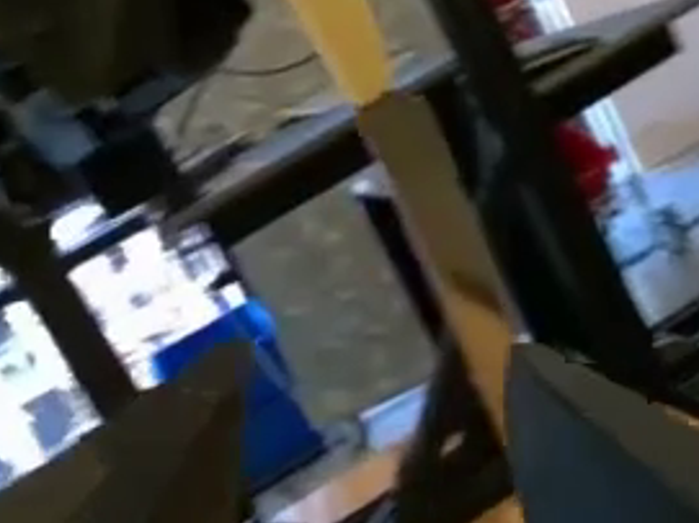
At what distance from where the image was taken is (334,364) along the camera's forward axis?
277.5 cm

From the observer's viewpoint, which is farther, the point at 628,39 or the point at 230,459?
the point at 628,39

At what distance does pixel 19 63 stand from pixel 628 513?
149mm

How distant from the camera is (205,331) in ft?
9.362

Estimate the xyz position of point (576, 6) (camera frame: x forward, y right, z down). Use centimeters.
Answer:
(333.9, 89.8, -101.7)

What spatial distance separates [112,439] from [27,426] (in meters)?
3.390

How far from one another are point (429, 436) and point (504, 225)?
182 mm

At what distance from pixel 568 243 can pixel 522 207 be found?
46 mm

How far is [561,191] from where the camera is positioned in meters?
0.667

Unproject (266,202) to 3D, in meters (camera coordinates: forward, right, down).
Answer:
(1.050, -0.105, -0.075)

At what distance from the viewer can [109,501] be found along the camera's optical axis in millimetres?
63

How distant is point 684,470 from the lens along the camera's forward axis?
0.236 ft

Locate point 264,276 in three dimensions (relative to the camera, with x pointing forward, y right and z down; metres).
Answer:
(2.698, -0.278, 0.049)

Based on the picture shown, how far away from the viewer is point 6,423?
123.95 inches

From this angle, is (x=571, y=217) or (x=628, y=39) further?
(x=628, y=39)

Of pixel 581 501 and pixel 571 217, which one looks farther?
pixel 571 217

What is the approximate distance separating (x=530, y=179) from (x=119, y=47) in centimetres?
53.1

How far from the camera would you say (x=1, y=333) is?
3126 mm

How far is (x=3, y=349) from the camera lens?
3.130 metres

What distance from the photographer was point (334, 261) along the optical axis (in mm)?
2754

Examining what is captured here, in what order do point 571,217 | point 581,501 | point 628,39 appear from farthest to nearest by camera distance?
point 628,39 > point 571,217 > point 581,501

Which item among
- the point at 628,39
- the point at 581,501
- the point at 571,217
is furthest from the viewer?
the point at 628,39
